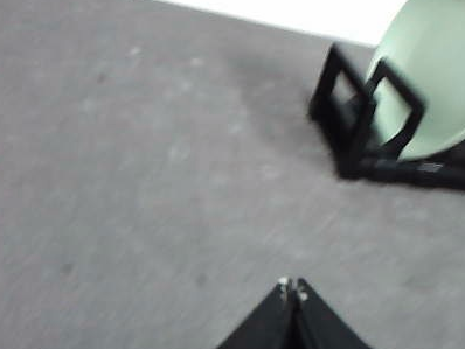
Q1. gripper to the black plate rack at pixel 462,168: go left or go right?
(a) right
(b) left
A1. a

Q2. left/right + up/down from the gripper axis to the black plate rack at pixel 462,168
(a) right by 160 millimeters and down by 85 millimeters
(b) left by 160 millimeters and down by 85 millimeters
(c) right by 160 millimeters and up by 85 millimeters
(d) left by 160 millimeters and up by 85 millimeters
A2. a

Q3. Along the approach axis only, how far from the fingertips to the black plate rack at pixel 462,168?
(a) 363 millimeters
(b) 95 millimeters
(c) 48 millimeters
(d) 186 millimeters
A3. a

